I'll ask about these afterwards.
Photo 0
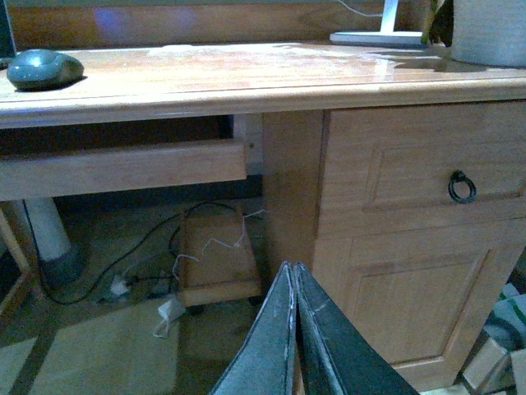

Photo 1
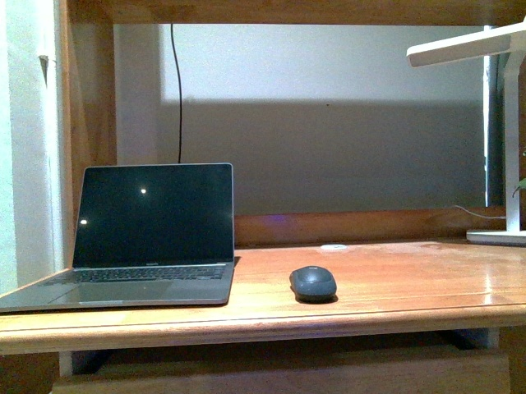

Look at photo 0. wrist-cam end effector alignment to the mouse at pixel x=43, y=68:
left: 24.8 cm, up: 1.9 cm
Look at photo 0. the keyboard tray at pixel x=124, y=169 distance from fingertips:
32.0 cm
